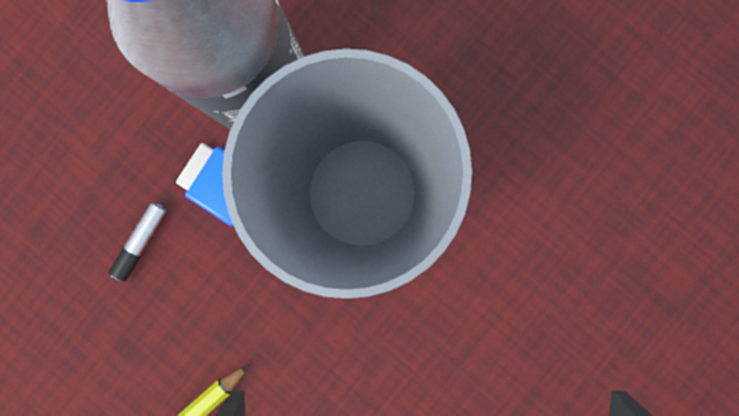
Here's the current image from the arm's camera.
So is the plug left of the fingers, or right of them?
left
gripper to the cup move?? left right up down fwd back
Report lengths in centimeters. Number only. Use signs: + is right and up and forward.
[-2.3, +1.7, +21.2]
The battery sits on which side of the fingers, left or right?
left
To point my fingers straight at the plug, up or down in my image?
up
